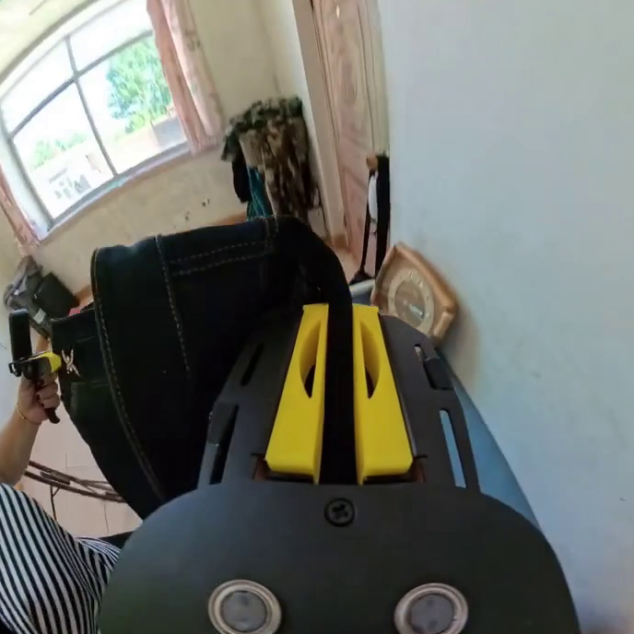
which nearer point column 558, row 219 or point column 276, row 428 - Point column 276, row 428.
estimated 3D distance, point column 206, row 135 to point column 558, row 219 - 227.8 centimeters.
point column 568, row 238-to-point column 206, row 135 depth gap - 141.5 centimeters.
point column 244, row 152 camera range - 139.8 centimeters.
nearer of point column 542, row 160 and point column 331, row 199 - Point column 542, row 160.
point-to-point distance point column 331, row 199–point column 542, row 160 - 135.8 centimeters.
